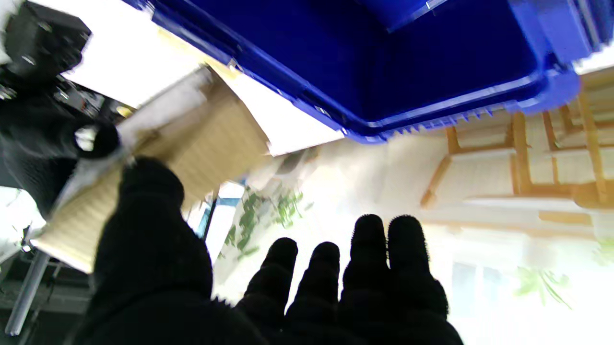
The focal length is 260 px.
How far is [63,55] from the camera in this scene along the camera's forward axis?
0.18m

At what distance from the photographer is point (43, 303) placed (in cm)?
273.6

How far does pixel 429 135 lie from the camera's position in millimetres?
674

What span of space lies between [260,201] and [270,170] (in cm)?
14.1

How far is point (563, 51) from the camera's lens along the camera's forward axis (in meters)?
0.15

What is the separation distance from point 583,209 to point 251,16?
54.6 cm

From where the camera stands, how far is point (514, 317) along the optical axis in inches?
15.65

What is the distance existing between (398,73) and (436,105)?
0.247 feet

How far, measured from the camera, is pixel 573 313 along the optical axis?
1.186 ft

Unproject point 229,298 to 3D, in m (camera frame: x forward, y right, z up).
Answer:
(0.800, -0.221, -0.352)

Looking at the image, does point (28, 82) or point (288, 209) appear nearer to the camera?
point (28, 82)

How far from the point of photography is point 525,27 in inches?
6.11

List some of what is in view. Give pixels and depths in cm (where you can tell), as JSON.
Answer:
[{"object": "package", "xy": [206, 135]}, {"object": "box", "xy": [407, 62], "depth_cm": 29.6}]

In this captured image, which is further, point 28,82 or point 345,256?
point 345,256

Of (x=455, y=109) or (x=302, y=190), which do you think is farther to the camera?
(x=302, y=190)

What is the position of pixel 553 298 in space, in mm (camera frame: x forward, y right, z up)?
(380, 373, -170)

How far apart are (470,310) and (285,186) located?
58.9 centimetres

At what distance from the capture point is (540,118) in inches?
19.72
